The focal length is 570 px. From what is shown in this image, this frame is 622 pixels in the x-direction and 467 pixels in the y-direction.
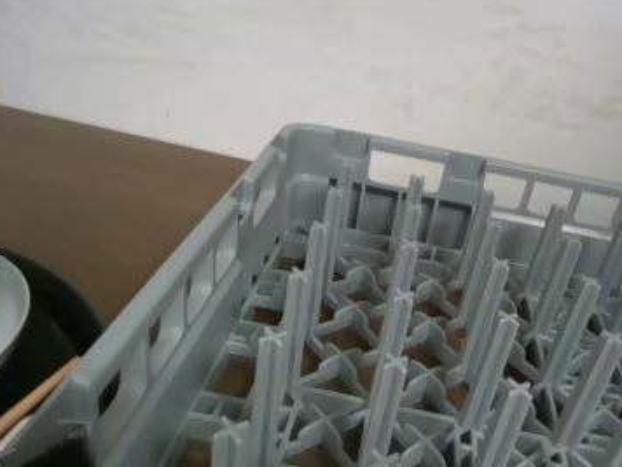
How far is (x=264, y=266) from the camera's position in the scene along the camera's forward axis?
0.432 meters

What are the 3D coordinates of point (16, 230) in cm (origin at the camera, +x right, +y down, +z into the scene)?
(-23.4, -0.2, 47.6)

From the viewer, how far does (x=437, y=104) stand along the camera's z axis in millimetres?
569

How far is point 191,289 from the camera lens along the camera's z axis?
0.297 meters

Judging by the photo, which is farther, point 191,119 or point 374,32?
point 191,119

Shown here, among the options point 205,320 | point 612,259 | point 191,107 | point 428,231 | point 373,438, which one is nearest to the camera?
point 373,438

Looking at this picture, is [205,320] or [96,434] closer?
[96,434]

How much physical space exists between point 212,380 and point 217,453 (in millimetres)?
131

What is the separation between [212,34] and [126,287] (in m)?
0.311

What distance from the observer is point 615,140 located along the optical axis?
0.532 meters

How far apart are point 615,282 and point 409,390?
0.707 feet

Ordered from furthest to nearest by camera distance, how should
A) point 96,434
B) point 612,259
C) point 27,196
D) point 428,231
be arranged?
point 27,196
point 428,231
point 612,259
point 96,434

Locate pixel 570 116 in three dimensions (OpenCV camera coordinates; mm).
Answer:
(255, -115, 536)

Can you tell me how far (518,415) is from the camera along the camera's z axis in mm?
228

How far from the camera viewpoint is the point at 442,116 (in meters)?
0.572

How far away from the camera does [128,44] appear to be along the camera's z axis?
0.640 m

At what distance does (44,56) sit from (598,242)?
61.9cm

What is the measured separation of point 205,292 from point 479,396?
0.158 metres

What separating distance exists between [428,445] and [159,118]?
0.508 m

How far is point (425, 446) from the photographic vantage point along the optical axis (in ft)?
0.937

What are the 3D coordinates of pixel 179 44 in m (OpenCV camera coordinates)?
(-0.138, -0.200, 0.623)

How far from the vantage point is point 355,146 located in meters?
0.472

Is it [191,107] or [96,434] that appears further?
[191,107]
